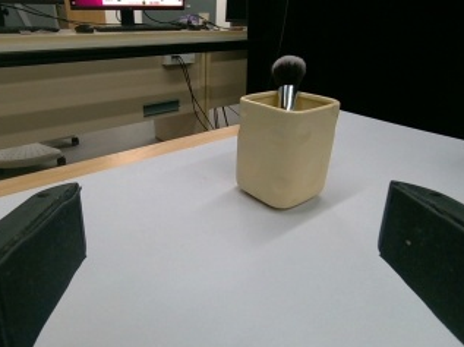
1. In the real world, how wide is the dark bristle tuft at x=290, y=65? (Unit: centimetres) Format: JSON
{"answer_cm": 3.5}
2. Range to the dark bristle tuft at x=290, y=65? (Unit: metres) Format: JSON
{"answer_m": 0.346}
